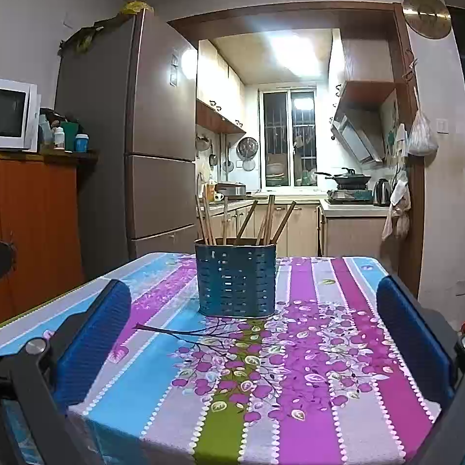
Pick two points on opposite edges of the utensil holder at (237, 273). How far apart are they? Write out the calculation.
Real size ≈ 14.1 cm
Edges: (197, 277), (274, 277)
Size in the image = 274 - 197 = 77 px
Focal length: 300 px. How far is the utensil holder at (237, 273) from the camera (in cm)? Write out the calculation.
Depth = focal length · real size / size in the image = 300 · 14.1 / 77 = 54.9 cm
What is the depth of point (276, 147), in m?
4.005
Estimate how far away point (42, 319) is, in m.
0.439
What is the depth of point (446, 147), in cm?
147.9
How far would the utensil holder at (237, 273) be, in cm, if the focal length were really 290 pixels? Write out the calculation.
Depth = focal length · real size / size in the image = 290 · 14.1 / 77 = 53.1 cm
